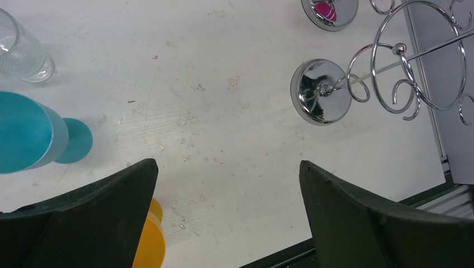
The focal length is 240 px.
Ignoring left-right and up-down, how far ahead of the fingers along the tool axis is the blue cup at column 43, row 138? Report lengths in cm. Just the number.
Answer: 11.0
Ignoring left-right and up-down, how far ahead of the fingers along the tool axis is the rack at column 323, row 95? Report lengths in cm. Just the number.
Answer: 31.5
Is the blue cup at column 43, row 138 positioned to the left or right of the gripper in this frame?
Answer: left
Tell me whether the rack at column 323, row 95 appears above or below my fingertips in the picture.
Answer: above
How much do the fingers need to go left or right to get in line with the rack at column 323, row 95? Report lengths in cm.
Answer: right 18.8
